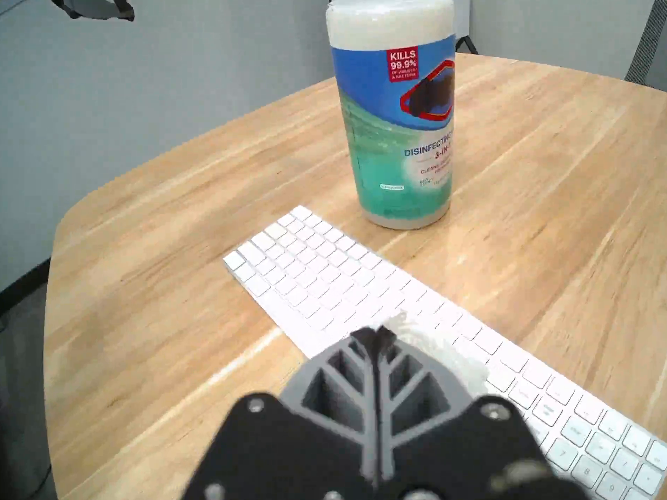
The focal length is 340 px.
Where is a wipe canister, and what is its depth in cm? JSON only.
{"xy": [392, 42], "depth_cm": 23.8}
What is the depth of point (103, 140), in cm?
144.9
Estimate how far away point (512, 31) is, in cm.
229.5
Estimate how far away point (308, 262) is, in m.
0.343
